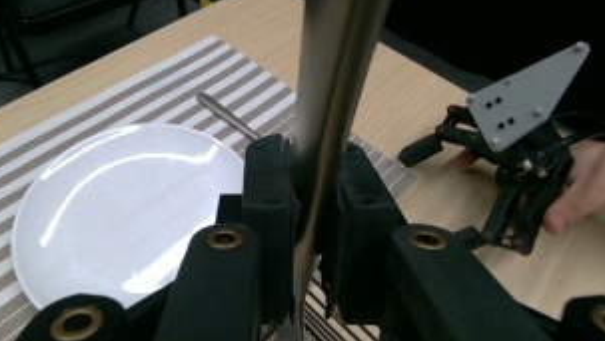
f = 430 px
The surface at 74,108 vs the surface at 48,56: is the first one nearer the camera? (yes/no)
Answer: yes
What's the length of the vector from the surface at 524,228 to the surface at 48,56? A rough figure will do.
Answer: approximately 143 cm
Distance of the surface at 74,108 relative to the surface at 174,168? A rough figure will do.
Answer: approximately 14 cm
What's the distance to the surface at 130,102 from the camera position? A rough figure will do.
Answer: approximately 44 cm
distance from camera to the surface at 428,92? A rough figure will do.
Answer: approximately 51 cm
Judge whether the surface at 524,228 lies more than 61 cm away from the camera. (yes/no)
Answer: no
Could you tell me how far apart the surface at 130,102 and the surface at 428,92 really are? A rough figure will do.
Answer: approximately 33 cm
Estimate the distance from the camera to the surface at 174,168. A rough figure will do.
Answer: approximately 39 cm
